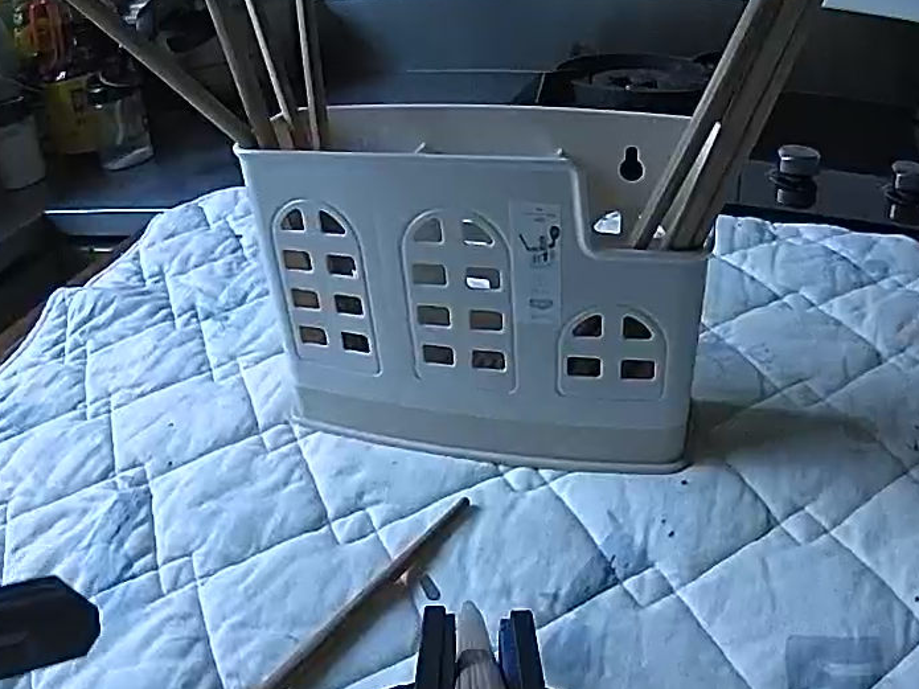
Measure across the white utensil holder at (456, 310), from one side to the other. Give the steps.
Actual size ≈ 15.4 cm
Opposite edges: (461, 452), (478, 106)
Apparent size = √((478 − 461)² + (452 − 106)²) = 346 px
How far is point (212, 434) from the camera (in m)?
0.40
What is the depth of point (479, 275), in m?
0.31
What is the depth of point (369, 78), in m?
1.06
